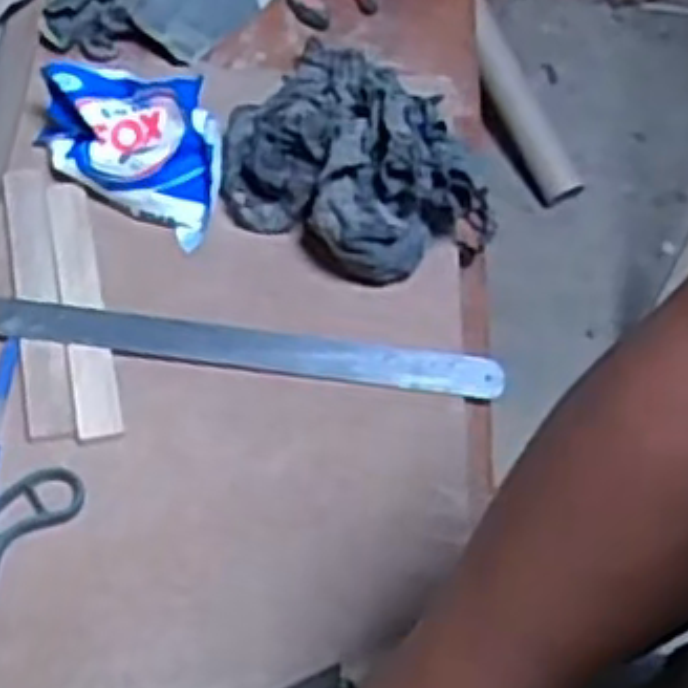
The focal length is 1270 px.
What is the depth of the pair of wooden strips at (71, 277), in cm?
81.1
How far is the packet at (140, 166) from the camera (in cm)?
85.5
